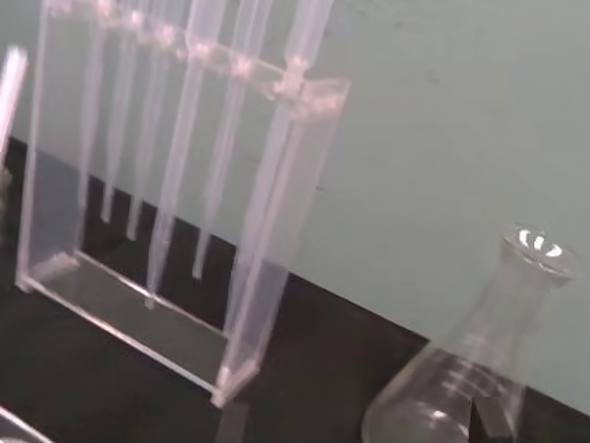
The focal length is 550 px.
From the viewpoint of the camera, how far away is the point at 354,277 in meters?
0.733

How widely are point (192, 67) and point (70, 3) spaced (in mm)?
77

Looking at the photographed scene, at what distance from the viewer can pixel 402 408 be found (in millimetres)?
282

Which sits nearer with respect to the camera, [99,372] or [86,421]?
[86,421]

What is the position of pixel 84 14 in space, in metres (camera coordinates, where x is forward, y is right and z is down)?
(0.288, -0.108, -0.106)

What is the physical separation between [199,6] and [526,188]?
0.472 metres

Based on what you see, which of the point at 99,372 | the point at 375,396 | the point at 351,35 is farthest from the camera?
the point at 351,35

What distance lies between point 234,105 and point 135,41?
64mm

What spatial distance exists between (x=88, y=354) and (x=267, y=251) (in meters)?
0.131

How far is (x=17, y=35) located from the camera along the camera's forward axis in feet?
2.772

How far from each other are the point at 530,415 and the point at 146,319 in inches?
10.53

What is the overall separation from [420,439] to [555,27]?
0.460 m

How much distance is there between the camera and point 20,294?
1.146ft

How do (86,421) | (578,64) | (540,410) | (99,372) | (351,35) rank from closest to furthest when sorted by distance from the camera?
(86,421) < (99,372) < (540,410) < (578,64) < (351,35)

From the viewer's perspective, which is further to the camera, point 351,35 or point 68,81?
point 351,35

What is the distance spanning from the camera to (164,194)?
0.962 ft

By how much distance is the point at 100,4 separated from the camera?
28.9 centimetres

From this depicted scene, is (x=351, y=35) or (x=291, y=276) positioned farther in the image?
(x=351, y=35)

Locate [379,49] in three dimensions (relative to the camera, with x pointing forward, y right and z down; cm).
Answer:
(63.0, 9.8, -19.8)

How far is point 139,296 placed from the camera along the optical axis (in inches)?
14.58

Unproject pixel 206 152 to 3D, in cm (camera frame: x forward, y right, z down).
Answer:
(76.7, -12.1, -9.5)

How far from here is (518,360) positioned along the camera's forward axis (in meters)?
0.256

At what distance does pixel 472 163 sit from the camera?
62.3cm
